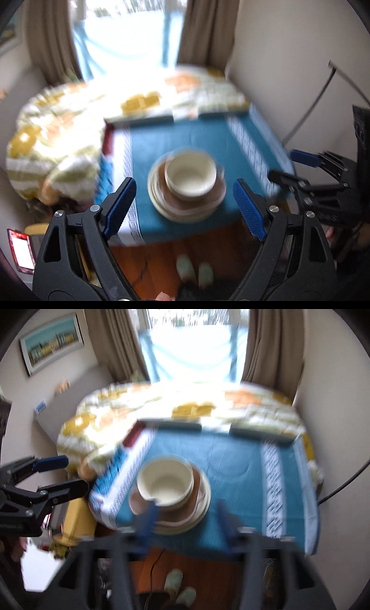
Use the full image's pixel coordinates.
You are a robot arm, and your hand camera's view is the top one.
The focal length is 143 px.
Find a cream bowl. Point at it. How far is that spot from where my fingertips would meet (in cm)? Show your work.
Where the fingertips would meet: pixel (185, 180), depth ≈ 13.1 cm
Cream bowl: pixel (191, 176), depth ≈ 34.3 cm
Ahead = object depth - fingertip depth = 34.3 - 13.1 = 21.2 cm
Right of the fingertips ≈ 1.4 cm
Down from the fingertips ≈ 4.8 cm
Straight-line distance = √(ahead² + right² + down²) = √(21.2² + 1.4² + 4.8²) = 21.8 cm
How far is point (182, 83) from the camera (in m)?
1.107
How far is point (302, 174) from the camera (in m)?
0.678
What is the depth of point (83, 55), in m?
1.055
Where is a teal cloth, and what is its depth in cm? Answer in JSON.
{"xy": [185, 136], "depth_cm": 51.6}
